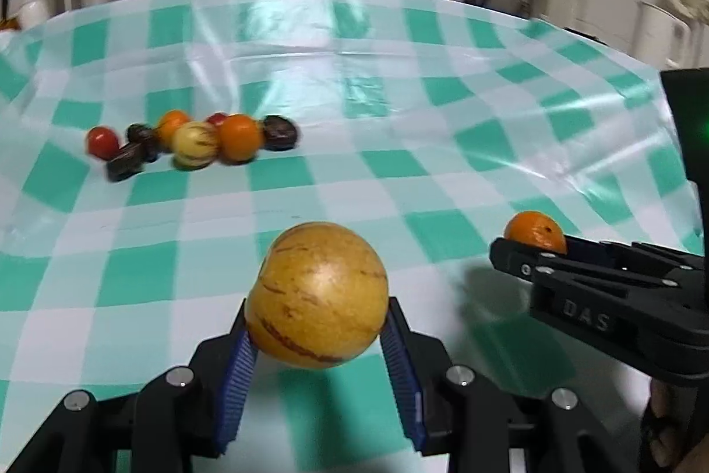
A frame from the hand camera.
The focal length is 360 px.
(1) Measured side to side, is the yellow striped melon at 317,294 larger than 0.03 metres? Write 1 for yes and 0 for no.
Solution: 1
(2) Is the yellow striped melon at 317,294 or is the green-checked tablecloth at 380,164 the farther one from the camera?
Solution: The more distant is the green-checked tablecloth.
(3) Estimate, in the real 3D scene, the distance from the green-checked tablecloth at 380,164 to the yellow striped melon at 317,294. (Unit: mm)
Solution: I get 272 millimetres.
